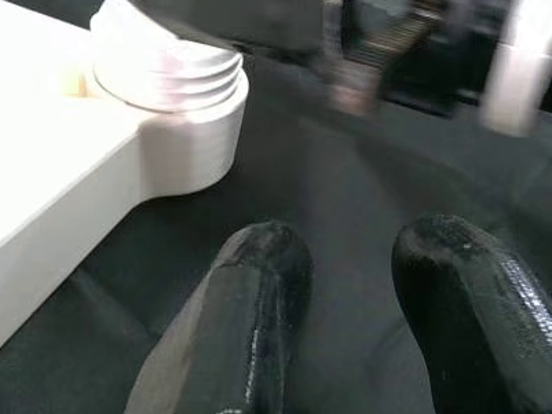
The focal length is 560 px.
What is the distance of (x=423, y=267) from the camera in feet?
0.27

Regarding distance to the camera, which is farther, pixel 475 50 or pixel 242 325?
pixel 475 50

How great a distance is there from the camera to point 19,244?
0.454 ft

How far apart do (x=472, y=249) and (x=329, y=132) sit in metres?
0.17

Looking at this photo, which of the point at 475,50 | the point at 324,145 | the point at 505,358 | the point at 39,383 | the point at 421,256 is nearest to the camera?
the point at 505,358

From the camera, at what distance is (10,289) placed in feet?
0.47

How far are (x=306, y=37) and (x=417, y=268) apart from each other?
0.05 metres

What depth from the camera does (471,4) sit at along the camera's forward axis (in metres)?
0.11

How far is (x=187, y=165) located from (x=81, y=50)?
0.177 feet

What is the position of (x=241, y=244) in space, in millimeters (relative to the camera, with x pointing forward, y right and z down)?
(87, -5, 6)

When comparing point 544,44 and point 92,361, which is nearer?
point 544,44

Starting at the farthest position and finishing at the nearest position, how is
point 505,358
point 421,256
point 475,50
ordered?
1. point 475,50
2. point 421,256
3. point 505,358

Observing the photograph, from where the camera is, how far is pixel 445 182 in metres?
0.23

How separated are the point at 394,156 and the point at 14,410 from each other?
0.17 m

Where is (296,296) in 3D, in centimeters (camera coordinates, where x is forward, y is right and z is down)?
(8.8, 0.3, 1.4)

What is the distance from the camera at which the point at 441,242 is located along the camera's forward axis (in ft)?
0.26

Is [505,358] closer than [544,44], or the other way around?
[505,358]

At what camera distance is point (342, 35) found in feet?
0.35

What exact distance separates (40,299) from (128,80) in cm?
6.8

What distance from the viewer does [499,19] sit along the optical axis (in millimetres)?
108

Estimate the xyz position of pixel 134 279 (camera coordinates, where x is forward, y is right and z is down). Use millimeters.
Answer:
(176, -44, 23)

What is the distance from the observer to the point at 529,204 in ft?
0.76

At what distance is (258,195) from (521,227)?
107 millimetres
